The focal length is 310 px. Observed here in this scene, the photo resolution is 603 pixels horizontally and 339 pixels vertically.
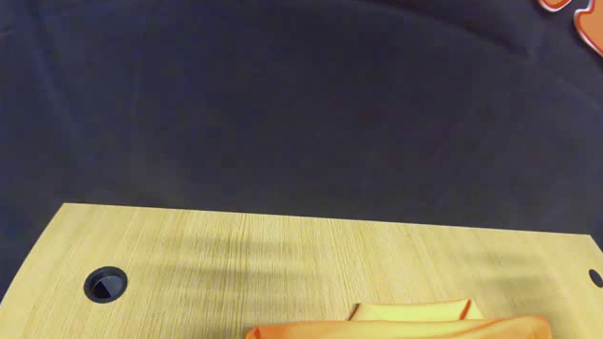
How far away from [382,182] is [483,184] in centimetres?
15.3

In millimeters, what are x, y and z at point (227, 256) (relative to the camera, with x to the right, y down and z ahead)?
(-89, 117, 342)

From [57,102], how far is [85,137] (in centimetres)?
6.7

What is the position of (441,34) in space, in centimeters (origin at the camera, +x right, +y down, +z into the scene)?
(14.0, -16.3, 25.9)

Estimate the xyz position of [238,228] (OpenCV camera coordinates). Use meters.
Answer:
(-0.083, 0.087, 0.389)

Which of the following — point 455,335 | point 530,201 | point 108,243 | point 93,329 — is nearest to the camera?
point 93,329

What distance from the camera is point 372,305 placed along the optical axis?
294mm

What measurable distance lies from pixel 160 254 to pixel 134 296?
7.2 cm

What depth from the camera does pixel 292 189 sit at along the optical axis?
1.252 ft

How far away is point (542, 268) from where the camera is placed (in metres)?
0.374

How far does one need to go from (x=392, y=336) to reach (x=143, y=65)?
1.331 ft

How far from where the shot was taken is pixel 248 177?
36.6 centimetres

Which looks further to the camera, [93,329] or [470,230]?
[470,230]

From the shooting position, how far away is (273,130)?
32.6cm

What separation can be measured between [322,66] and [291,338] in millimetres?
299

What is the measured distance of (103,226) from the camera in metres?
0.351

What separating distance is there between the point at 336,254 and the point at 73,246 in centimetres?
35.2

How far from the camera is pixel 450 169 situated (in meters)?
0.358

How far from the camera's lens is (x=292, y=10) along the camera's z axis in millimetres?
247

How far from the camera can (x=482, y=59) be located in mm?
268

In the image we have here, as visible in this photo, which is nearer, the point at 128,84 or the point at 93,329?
the point at 93,329

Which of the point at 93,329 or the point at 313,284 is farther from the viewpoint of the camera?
the point at 313,284

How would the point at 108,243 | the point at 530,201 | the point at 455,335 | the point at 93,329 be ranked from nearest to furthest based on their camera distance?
1. the point at 93,329
2. the point at 455,335
3. the point at 108,243
4. the point at 530,201
